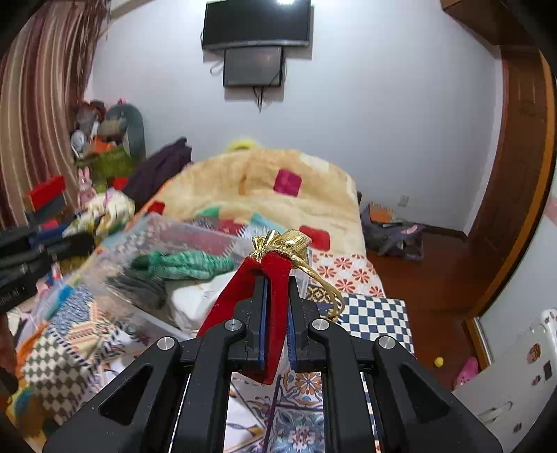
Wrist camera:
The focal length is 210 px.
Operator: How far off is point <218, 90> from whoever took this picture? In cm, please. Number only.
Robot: 125.7
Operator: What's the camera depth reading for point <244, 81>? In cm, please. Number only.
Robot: 114.5
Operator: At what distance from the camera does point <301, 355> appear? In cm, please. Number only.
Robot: 6.5
